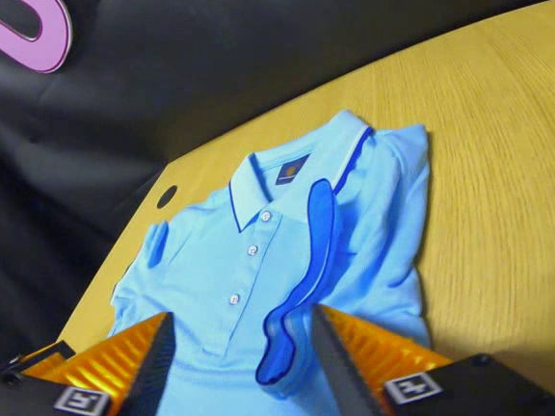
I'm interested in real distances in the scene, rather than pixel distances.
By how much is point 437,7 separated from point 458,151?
0.231 metres

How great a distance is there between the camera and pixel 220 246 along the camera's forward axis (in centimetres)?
30.6

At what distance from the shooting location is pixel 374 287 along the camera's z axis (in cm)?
15.9

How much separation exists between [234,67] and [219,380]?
0.417 metres

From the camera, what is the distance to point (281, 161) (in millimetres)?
346

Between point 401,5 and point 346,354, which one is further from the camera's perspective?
point 401,5

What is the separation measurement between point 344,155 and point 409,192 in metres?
0.101

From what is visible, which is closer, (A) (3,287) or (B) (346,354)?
(B) (346,354)

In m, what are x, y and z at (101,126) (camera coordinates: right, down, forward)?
(-0.343, -0.178, 0.518)

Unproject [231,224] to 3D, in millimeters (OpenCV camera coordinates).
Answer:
(-47, 20, 322)

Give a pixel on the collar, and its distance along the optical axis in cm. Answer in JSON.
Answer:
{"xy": [286, 169], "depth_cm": 33.0}

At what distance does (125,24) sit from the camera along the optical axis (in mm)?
331

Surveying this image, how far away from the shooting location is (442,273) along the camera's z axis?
0.487 feet

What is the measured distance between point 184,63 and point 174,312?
37.6 centimetres

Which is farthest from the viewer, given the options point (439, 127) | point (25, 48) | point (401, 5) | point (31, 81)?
point (31, 81)

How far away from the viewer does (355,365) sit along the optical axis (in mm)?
90

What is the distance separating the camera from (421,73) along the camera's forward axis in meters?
0.267

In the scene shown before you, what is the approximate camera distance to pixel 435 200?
180 millimetres
